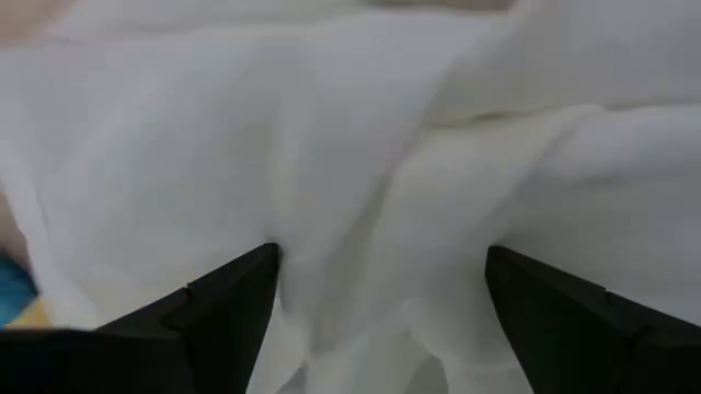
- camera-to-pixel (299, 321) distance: 12 cm
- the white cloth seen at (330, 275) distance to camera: 11 cm
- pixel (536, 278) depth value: 8 cm
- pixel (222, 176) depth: 11 cm
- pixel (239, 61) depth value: 10 cm
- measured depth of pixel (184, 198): 12 cm
